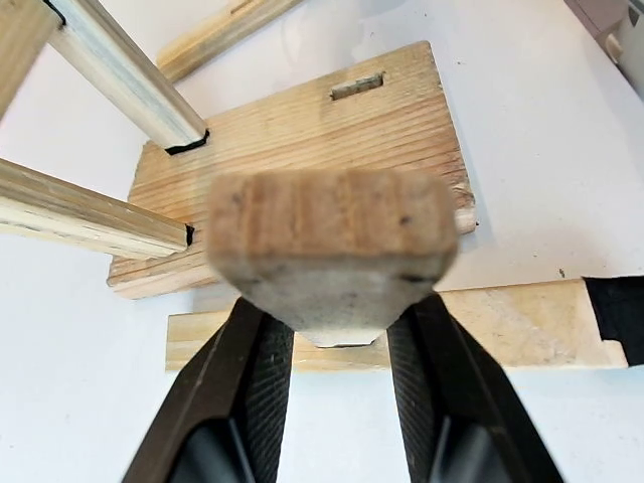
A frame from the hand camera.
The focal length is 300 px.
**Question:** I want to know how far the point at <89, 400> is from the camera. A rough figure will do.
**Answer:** 22 centimetres

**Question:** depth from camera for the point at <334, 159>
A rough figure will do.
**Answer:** 19 centimetres

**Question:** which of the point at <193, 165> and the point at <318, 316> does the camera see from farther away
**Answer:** The point at <193, 165>

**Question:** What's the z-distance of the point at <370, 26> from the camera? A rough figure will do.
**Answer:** 27 centimetres

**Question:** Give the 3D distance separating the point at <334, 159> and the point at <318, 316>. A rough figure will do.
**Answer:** 14 centimetres

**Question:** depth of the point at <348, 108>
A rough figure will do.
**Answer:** 20 centimetres

